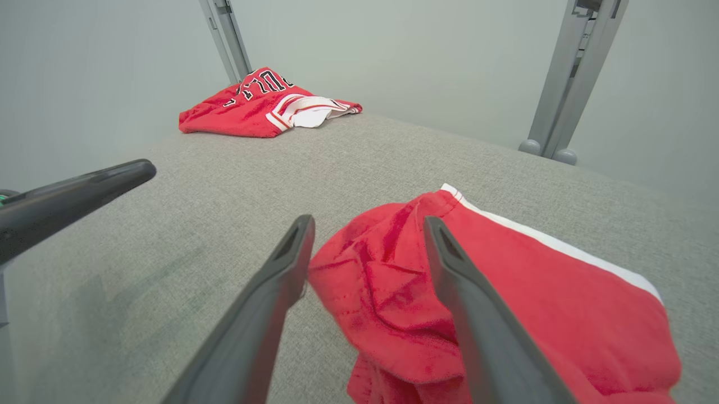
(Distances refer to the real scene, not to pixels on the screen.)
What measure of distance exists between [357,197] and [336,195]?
0.02 m

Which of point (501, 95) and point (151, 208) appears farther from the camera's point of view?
point (501, 95)

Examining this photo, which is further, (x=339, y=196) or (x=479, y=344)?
(x=339, y=196)

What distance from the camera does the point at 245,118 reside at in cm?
43.6

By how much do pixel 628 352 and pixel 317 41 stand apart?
87.1cm

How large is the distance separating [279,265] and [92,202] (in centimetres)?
13.5

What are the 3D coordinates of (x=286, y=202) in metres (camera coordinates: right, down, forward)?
(-0.074, 0.002, 0.282)

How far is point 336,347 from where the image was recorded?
17.3 cm

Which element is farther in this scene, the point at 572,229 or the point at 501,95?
the point at 501,95

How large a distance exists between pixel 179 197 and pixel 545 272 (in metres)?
0.35

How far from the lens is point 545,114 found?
1.739 feet

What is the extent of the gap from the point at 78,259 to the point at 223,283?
0.618 feet

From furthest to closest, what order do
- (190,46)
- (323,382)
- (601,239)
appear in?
(190,46) > (601,239) > (323,382)

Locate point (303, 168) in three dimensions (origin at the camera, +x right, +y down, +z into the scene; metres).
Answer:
(-0.065, -0.038, 0.325)

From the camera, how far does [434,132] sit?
398 mm

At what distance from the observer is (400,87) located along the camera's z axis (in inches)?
27.35

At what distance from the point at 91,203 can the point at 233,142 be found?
0.28 m

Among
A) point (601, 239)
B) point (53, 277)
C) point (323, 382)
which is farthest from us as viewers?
point (53, 277)

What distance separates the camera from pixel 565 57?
461 millimetres

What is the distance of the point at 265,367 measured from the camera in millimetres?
65

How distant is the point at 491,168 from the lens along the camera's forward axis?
298mm

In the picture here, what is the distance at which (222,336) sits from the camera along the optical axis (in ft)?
0.20

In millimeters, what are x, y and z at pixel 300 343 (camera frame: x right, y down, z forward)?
(-38, 93, 178)
